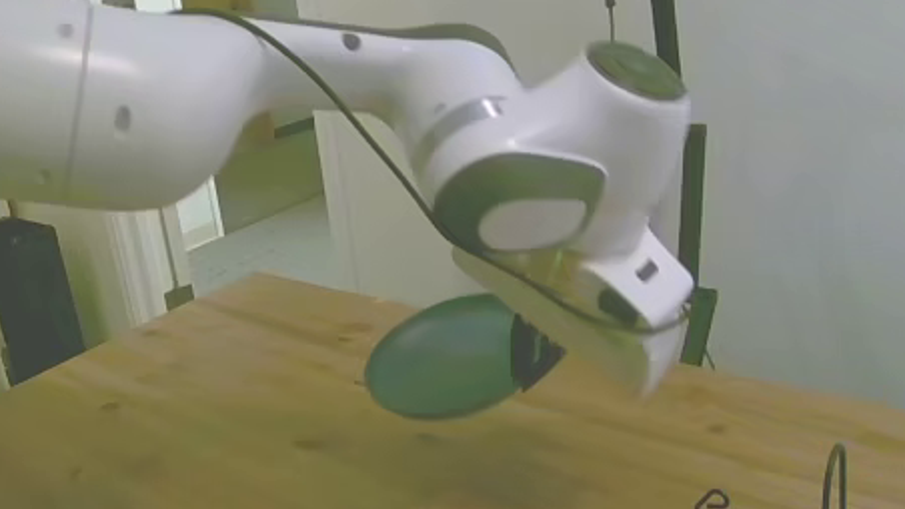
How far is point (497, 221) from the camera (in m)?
0.486
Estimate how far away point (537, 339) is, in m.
0.670
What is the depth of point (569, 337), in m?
0.628
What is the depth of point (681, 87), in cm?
48.8
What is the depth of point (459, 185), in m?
0.481
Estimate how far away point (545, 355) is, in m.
0.671
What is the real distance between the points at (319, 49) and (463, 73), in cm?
9.8
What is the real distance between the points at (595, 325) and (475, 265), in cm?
11.7
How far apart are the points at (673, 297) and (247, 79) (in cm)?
33.7
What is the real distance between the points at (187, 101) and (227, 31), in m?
0.073
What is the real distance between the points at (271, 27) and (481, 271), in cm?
29.5
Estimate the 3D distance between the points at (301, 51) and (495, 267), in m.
0.263
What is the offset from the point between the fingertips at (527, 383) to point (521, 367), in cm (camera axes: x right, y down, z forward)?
-1.0, -2.0, -2.2
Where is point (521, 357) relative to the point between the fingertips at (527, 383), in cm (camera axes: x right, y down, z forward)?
-1.1, -3.0, -2.8
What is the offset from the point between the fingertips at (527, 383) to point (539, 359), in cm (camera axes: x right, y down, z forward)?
0.1, -3.2, -4.5
